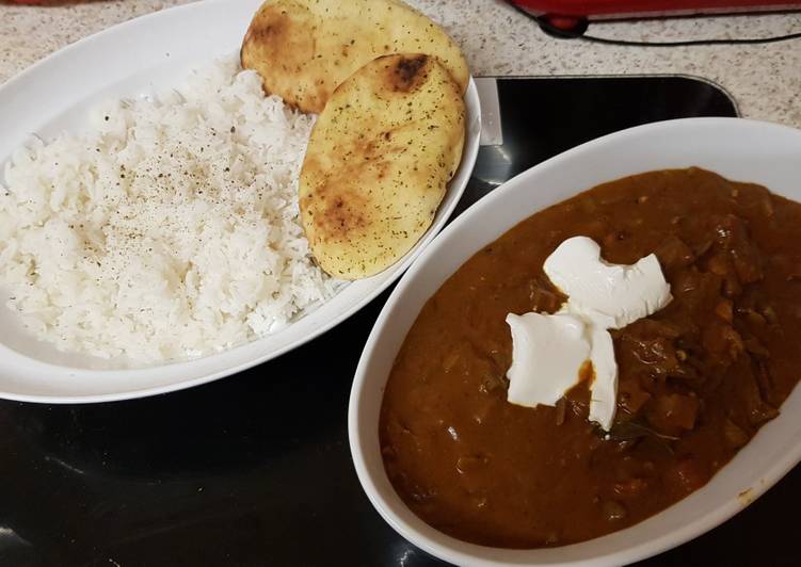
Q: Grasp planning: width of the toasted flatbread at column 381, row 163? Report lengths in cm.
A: In reality, the toasted flatbread at column 381, row 163 is 7.6 cm wide.
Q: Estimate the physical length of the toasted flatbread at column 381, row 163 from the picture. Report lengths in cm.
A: The real-world length of the toasted flatbread at column 381, row 163 comes to approximately 12.5 cm.
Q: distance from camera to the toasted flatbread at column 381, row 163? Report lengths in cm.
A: The estimated depth of the toasted flatbread at column 381, row 163 from the camera is 52.0 cm.
